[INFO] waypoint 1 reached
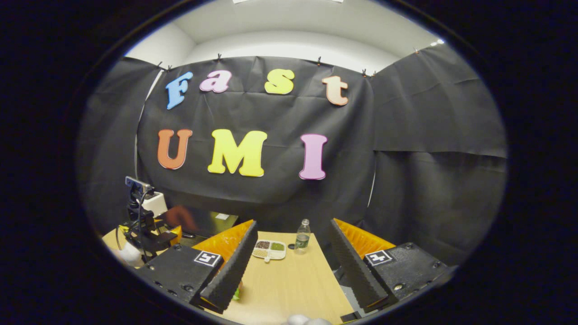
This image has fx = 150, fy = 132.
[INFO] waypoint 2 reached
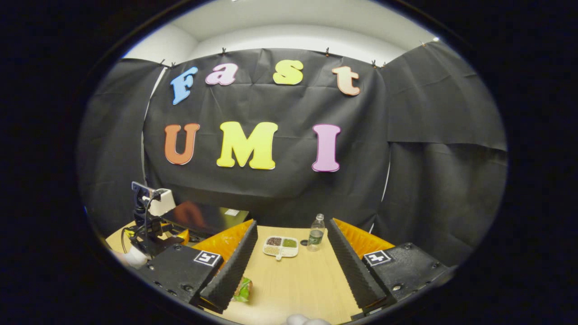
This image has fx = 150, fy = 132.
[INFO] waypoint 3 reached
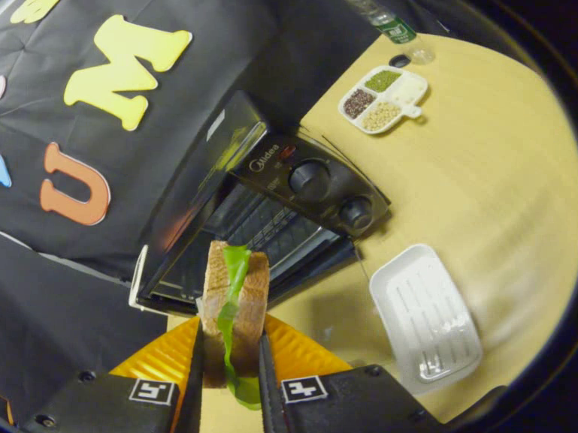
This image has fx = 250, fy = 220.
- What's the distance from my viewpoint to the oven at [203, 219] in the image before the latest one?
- The camera is 44.2 centimeters from the oven at [203, 219] in the image before the latest one.
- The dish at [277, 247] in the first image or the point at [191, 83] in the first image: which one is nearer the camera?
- The dish at [277, 247] in the first image sits closer.
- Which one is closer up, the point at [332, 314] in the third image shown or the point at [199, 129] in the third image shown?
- the point at [332, 314] in the third image shown
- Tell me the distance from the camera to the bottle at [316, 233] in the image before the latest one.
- Its depth is about 52.5 centimeters.
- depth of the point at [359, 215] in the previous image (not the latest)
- Roughly 81.5 centimeters.
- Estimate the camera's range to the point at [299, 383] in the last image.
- The camera is 6.6 centimeters from the point at [299, 383] in the last image.
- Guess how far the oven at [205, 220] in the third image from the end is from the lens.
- Roughly 47.1 centimeters from the viewpoint.
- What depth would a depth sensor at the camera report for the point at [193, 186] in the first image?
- The camera is 74.3 centimeters from the point at [193, 186] in the first image.
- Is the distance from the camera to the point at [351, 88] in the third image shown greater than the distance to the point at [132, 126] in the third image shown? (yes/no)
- no
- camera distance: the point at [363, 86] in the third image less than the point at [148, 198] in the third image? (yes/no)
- yes
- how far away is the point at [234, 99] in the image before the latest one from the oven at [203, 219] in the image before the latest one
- About 75.9 centimeters.
